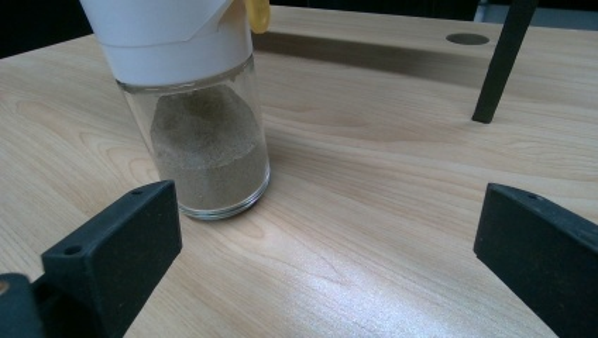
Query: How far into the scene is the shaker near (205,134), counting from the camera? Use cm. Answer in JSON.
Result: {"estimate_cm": 13.3}
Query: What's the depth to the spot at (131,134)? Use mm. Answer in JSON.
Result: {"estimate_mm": 241}
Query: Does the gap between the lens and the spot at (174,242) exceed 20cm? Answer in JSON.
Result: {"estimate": false}
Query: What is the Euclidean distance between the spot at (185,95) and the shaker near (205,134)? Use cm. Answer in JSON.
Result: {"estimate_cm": 2.0}
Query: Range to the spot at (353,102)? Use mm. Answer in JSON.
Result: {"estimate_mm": 266}
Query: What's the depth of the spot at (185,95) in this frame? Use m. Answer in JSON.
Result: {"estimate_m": 0.120}
